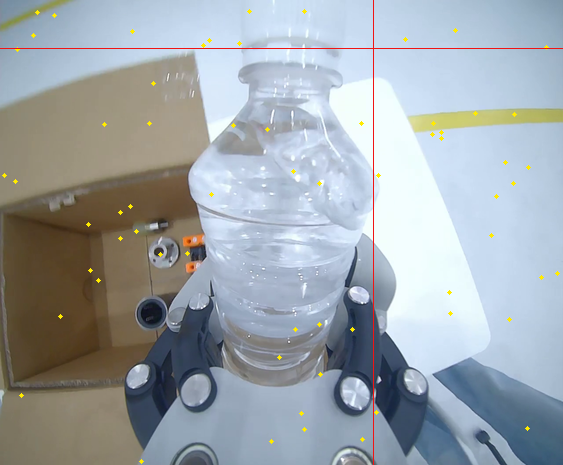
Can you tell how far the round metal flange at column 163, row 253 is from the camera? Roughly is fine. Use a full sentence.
From the viewpoint of this photo, the round metal flange at column 163, row 253 is 0.40 m away.
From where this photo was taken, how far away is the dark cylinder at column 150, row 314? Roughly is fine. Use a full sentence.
The depth of the dark cylinder at column 150, row 314 is 0.35 m.
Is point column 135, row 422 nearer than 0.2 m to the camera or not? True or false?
true
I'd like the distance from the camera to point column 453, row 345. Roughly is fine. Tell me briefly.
The scene depth at point column 453, row 345 is 0.39 m.
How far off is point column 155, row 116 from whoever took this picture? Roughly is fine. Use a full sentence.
In this image, the depth of point column 155, row 116 is roughly 0.23 m.
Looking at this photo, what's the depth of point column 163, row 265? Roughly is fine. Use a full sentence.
The estimated depth of point column 163, row 265 from the camera is 0.40 m.
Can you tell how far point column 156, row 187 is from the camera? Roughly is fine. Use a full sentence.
In camera coordinates, point column 156, row 187 has a depth of 0.27 m.
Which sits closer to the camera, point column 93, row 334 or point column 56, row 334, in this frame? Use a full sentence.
Point column 93, row 334 and point column 56, row 334 differ in depth, and the closer of them is point column 56, row 334.
